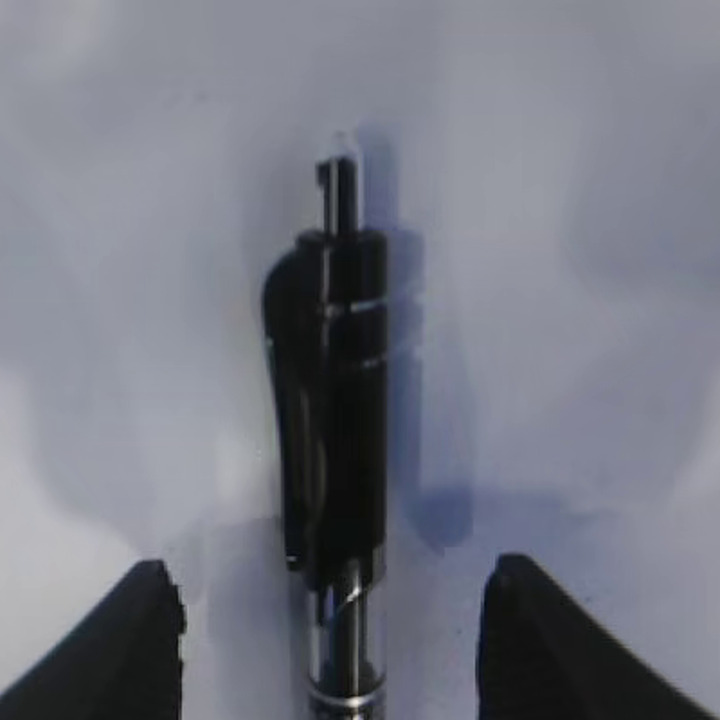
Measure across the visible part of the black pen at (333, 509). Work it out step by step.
Actual span ≈ 1.4 cm
Opposite edges: (283, 509), (386, 509)
Span in the image = 386 - 283 = 103 px
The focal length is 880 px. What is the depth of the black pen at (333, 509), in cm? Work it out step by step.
Distance = focal length × actual span / span in the image = 880 × 1.4 / 103 = 12.0 cm
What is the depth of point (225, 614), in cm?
13.6
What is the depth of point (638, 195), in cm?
11.5
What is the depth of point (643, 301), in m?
0.119
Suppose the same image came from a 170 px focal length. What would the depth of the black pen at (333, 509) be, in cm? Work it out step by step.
Distance = focal length × actual span / span in the image = 170 × 1.4 / 103 = 2.3 cm
